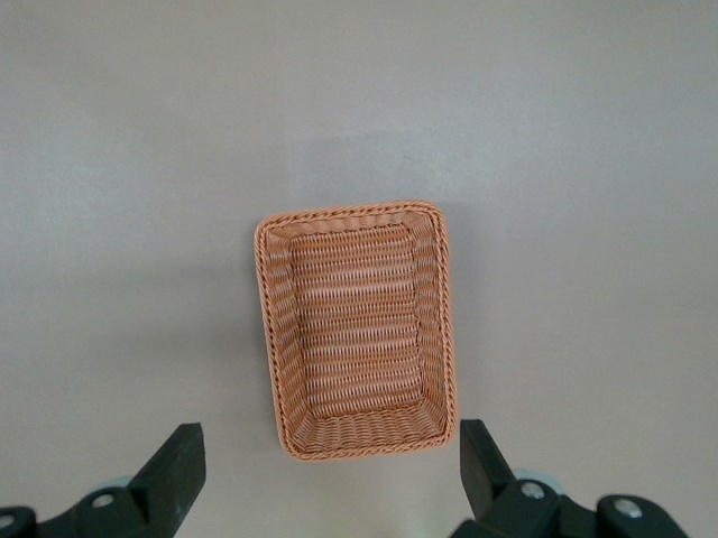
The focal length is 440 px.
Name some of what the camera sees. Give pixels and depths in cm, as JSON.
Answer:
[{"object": "basket", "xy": [357, 325], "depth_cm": 62.9}]

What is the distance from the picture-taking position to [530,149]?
597mm

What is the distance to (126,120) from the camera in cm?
58.3

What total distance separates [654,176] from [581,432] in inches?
15.42

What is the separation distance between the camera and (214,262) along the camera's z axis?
61.4 cm

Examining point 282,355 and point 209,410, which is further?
point 209,410

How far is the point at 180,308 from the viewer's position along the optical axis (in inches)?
24.52

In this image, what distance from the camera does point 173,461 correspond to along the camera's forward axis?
4.87 inches

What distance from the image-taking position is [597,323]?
2.084ft

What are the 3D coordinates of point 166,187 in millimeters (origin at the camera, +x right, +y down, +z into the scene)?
(-270, -115, 597)

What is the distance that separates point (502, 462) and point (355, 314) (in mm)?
509

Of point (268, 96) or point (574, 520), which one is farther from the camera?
point (268, 96)

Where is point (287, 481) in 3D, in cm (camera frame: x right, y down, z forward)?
(-11.4, 32.5, 66.5)

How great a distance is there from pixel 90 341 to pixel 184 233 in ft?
0.704

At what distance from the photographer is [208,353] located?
0.633m

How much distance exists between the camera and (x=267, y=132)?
589 mm

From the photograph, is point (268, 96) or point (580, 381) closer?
point (268, 96)

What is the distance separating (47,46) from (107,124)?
4.76 inches
